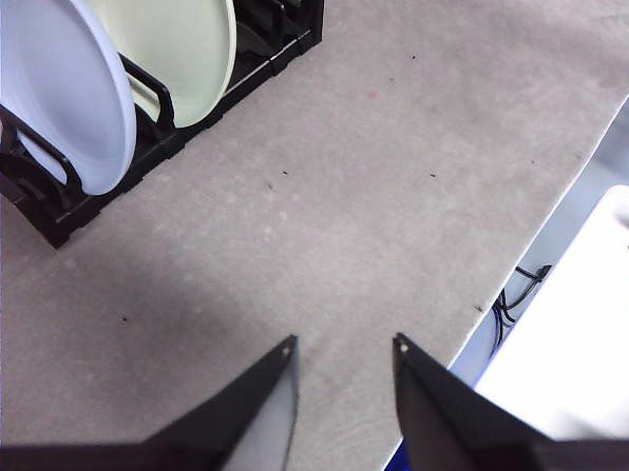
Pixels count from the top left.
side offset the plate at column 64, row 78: 25.1 centimeters left
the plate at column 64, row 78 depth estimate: 42.8 centimeters
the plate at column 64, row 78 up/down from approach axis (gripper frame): 6.8 centimeters up
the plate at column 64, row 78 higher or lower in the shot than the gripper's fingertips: higher
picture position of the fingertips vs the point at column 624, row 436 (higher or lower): higher
